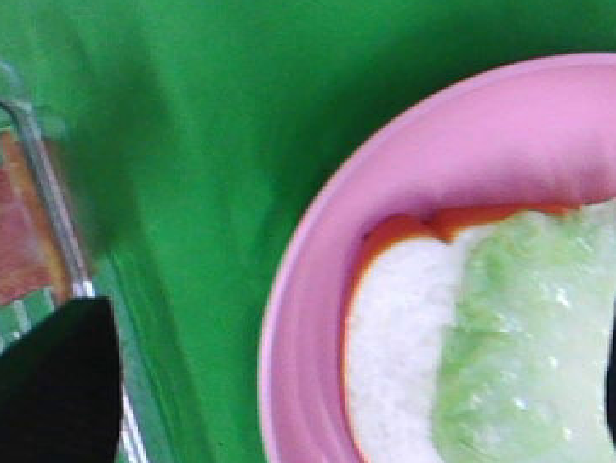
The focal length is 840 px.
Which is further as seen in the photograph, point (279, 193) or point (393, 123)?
point (279, 193)

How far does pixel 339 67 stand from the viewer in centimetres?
27.6

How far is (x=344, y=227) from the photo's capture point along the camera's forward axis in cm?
26.9

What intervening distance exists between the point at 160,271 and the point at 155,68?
68 mm

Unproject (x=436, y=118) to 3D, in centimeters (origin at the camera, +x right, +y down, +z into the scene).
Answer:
(3.9, -3.5, 25.4)

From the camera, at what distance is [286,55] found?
0.906ft

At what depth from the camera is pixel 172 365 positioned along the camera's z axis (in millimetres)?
297

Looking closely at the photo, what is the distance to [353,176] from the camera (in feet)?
0.834

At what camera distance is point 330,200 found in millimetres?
253

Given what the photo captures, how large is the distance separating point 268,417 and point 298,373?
18 mm

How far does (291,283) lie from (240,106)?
6.3 cm

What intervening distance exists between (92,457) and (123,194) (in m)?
0.180

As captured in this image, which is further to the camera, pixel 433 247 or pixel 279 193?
pixel 279 193

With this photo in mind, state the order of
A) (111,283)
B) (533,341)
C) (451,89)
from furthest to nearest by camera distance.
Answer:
(111,283) → (533,341) → (451,89)

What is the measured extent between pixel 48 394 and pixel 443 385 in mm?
187

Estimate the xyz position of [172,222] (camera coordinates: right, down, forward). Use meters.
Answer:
(-0.045, -0.003, 0.288)

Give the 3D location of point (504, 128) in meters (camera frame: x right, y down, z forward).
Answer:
(0.063, -0.033, 0.266)

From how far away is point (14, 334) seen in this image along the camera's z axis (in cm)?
29.6

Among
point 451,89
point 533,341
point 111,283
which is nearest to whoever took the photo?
point 451,89

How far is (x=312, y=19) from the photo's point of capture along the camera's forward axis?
274 mm

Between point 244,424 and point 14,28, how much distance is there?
15.4 centimetres

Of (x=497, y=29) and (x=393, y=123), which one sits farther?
(x=497, y=29)

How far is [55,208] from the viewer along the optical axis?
28.7cm
